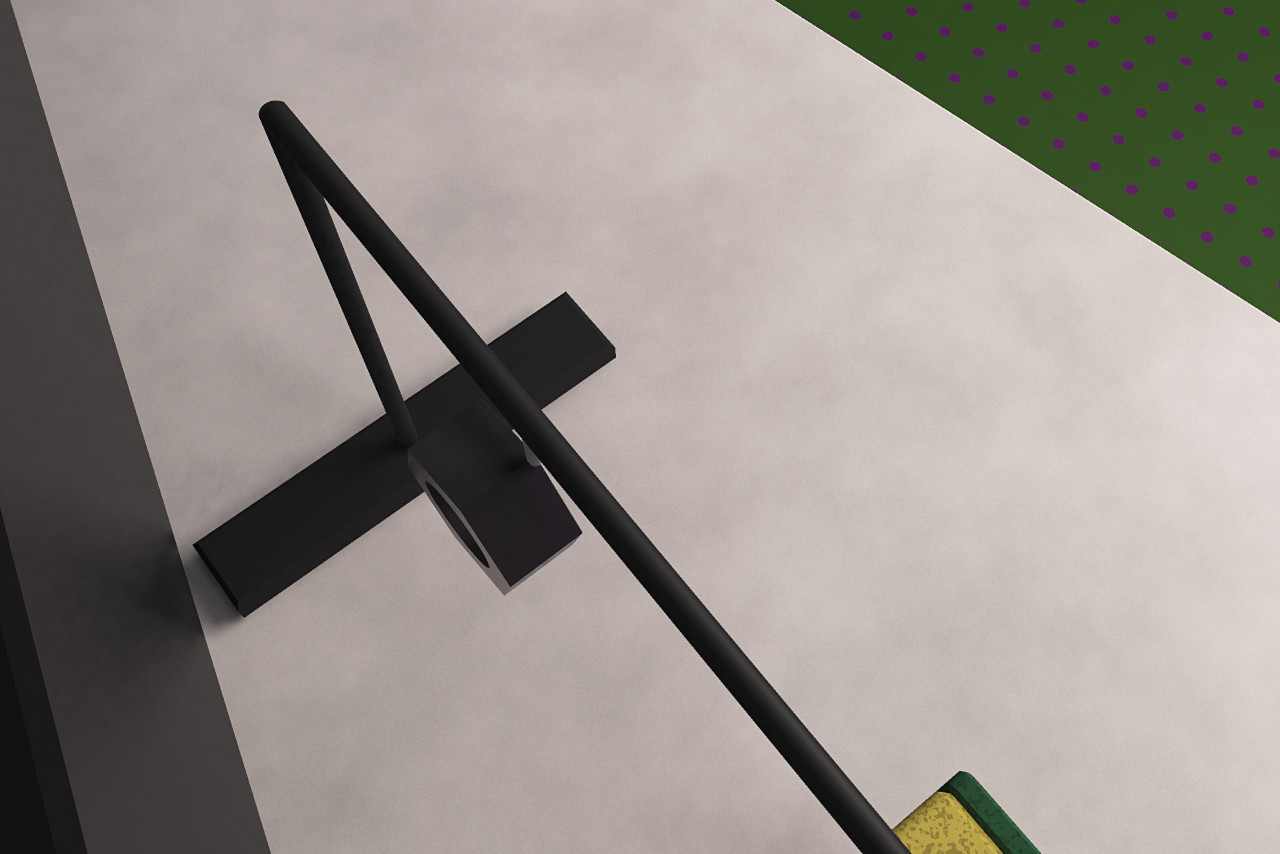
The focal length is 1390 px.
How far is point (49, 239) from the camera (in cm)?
47.5
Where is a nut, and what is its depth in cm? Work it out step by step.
Location: (493, 496)
Endpoints: (444, 424), (543, 566)
Apparent size = √((543 - 444)² + (566 - 424)²) = 173 px
True size ≈ 3.9 cm
Distance = focal length × true size / apparent size = 1390 × 3.9 / 173 = 31.3 cm
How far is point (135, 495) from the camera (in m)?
0.45
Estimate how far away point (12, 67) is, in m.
0.53
